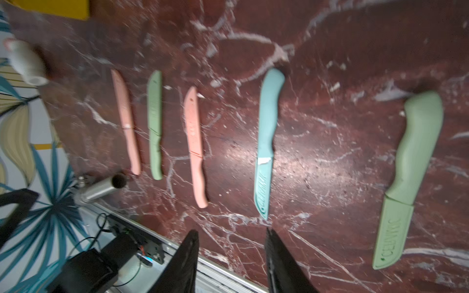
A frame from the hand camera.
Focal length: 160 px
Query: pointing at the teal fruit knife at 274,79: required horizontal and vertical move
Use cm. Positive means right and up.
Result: +3.9, +6.9
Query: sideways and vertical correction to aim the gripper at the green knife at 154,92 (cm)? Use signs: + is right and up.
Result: -10.7, +4.6
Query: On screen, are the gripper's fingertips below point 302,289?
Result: no
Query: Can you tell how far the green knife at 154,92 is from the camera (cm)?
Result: 22.6
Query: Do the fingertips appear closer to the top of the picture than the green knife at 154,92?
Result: no
